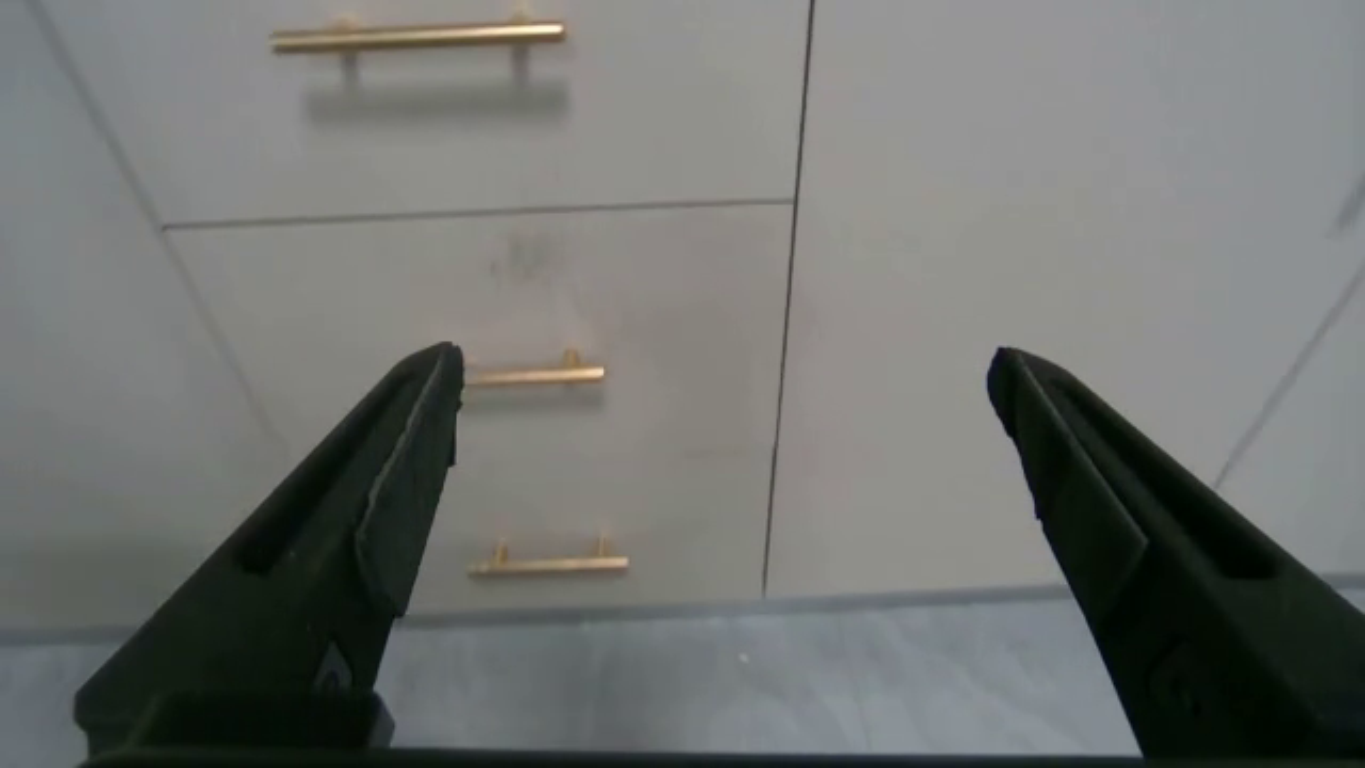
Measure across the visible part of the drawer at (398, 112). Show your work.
Actual size ≈ 41.2 cm
Opposite edges: (103, 112), (798, 112)
Apparent size = 798 − 103 = 695 px
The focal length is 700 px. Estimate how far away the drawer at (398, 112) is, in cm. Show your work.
Distance from the camera = focal length × actual size / apparent size = 700 × 41.2 / 695 = 41.5 cm
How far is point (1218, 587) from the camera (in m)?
0.07
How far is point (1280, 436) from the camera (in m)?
0.72
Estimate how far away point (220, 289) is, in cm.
48.8
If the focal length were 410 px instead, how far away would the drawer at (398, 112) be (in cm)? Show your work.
Distance from the camera = focal length × actual size / apparent size = 410 × 41.2 / 695 = 24.3 cm
